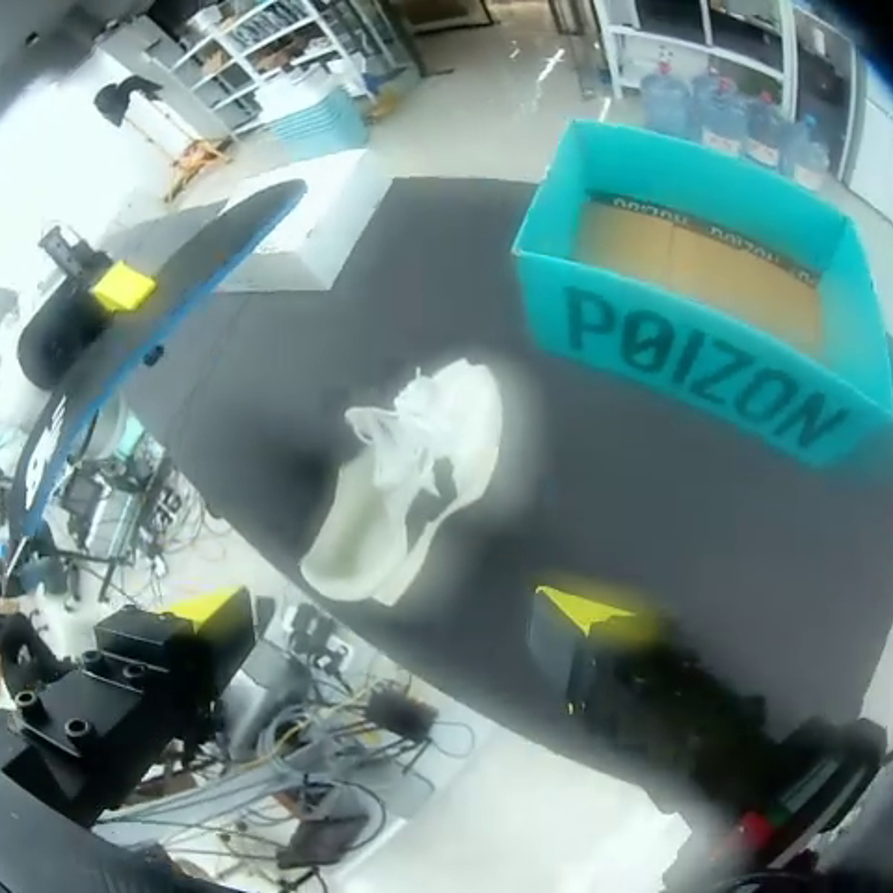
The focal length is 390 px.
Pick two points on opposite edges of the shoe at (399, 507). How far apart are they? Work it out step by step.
Actual size ~ 24.3 cm
Edges: (373, 597), (440, 371)
Size in the image = sqrt((440 - 373)**2 + (597 - 371)**2) = 236 px
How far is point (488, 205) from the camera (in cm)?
53.2
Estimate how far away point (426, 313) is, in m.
0.512
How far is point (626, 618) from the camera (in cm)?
7.1
